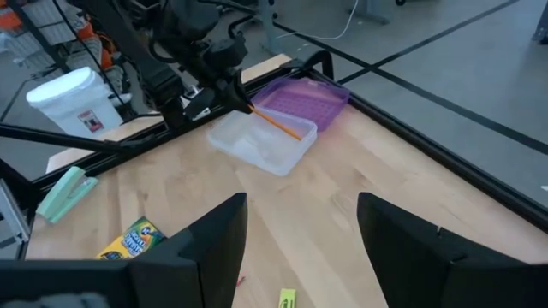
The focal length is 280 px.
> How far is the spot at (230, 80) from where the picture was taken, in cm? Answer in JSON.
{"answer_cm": 48.2}
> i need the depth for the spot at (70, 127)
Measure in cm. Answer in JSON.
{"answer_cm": 193.8}
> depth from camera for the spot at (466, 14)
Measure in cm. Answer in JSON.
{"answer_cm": 259.8}
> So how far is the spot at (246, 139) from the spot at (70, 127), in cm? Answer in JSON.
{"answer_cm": 192.1}
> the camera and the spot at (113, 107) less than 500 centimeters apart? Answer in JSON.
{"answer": true}
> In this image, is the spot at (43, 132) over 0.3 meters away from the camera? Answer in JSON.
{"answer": true}
